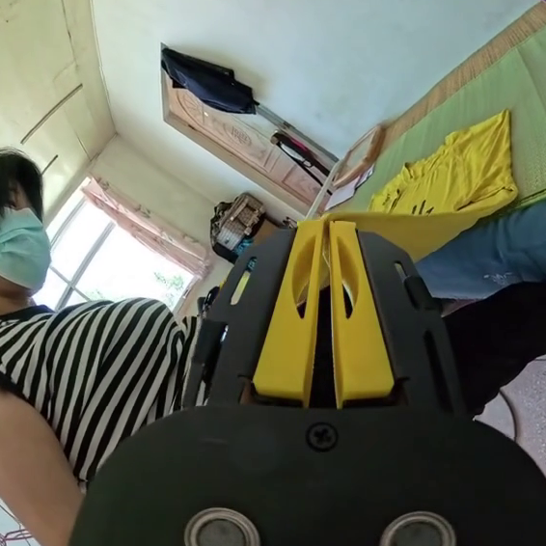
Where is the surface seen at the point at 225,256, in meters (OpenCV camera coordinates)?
(-0.714, -0.241, 4.016)

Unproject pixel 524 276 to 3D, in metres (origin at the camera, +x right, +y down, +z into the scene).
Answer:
(0.637, 0.036, 0.498)

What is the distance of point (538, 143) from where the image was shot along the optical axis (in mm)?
370

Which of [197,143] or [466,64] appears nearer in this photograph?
[466,64]

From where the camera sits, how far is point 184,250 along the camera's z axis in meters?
4.095

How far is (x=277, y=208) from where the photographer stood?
350.5cm

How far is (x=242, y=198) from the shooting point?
353.5cm

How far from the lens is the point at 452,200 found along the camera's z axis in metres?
0.606

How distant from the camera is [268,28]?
1.319 metres

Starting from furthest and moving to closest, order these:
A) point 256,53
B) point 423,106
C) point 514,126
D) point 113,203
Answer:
point 113,203 → point 256,53 → point 423,106 → point 514,126

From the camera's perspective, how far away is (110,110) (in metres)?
3.453

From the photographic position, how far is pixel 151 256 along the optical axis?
13.885 ft

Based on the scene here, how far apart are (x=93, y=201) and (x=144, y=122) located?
154.1cm

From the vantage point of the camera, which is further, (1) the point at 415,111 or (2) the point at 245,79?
(2) the point at 245,79

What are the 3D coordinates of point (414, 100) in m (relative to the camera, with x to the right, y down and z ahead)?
(0.854, -1.060, 1.286)

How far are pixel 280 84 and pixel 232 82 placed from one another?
17.23 inches

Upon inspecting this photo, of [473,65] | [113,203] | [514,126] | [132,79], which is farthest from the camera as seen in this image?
[113,203]

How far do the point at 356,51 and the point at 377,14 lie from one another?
0.916 feet

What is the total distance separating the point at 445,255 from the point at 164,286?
4232 millimetres

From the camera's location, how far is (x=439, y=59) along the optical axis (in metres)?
0.965

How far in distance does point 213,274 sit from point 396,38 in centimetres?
376.7

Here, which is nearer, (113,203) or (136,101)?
(136,101)

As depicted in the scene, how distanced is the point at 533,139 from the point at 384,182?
0.819 m
